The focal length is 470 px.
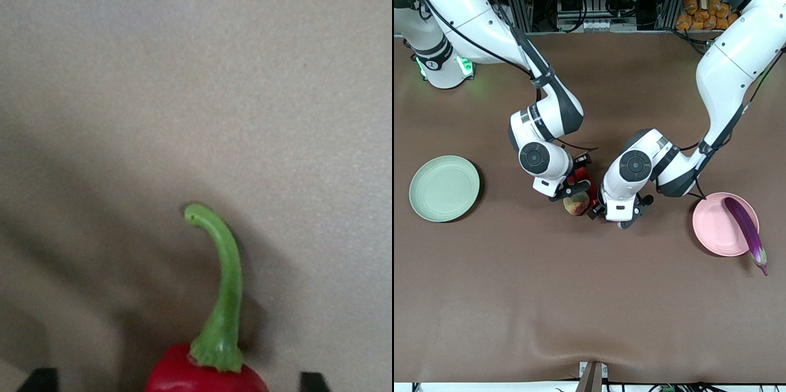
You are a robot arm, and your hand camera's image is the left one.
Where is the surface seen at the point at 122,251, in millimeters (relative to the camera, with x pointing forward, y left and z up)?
(146, 23, -18)

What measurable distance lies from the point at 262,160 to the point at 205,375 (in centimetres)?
6.7

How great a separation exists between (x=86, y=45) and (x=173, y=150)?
0.04 meters

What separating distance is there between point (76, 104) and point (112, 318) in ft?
0.22

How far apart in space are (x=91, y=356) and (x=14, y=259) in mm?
42

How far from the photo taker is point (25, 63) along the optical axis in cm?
13.2

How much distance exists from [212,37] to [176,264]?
0.224 feet

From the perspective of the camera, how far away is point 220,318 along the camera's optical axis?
0.14 m

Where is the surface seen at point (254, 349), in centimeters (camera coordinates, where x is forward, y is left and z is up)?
(15.6, -2.0, -5.3)

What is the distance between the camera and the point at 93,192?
142 mm

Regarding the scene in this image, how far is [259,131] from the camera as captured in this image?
13.8 centimetres

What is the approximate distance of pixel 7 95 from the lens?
0.13m

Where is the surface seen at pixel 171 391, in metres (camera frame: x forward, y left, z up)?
(0.135, 0.007, -0.058)

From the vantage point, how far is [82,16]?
0.423 ft

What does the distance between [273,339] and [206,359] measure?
28 mm

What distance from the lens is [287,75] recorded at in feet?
0.44

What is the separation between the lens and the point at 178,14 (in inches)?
5.10

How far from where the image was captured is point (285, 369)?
6.22 inches
